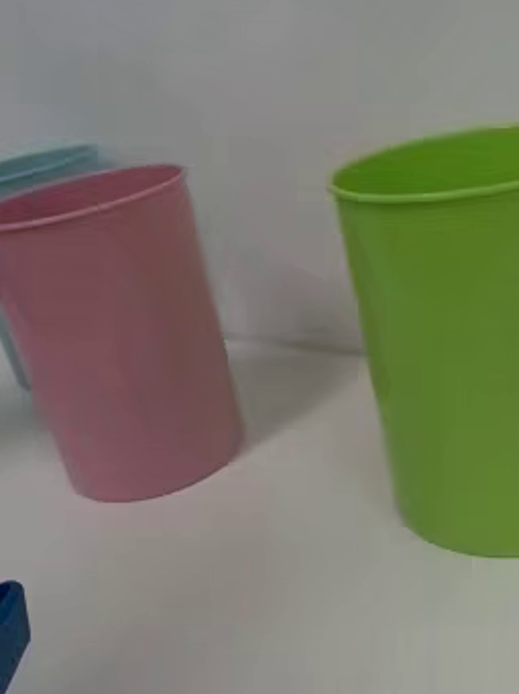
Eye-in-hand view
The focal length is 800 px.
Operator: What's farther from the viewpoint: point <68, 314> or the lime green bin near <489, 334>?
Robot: Point <68, 314>
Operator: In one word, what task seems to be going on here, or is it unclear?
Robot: Unclear
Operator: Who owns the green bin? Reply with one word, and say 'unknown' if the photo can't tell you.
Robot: Unknown
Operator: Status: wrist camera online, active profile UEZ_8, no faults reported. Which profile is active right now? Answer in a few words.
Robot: Profile UEZ_8
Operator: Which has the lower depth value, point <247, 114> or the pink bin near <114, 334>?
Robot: The pink bin near <114, 334>
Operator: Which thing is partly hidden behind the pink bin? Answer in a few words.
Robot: A light blue bin
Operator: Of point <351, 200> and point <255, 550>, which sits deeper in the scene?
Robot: Point <255, 550>
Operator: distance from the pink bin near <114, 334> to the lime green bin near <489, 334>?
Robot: ~26.5cm
